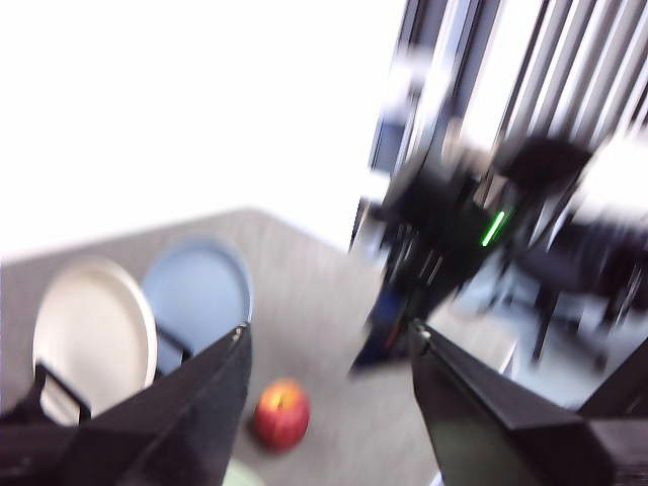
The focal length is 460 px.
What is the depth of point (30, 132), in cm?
77.9
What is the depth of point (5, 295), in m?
0.75
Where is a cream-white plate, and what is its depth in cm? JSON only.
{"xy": [92, 335], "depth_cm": 57.1}
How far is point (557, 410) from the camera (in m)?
0.08
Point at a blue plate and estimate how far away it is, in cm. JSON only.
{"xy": [197, 294], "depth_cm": 68.2}
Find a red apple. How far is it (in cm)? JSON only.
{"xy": [280, 413], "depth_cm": 56.8}
